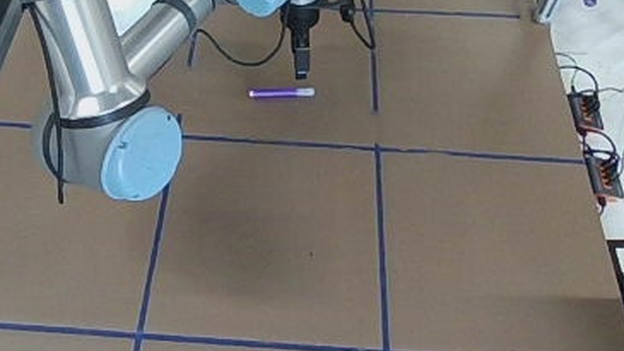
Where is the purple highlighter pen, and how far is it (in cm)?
(308, 91), 131.5 cm
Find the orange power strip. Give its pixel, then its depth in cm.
(587, 110), 137.9 cm
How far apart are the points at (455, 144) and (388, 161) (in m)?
0.14
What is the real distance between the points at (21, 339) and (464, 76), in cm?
100.3
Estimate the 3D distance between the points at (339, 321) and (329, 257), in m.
0.12
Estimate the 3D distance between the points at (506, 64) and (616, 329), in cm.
59.3
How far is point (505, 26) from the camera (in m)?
1.44
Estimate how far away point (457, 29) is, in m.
1.43
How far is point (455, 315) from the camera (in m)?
1.04
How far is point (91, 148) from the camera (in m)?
0.74
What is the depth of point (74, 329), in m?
1.03
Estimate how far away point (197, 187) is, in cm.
118.9
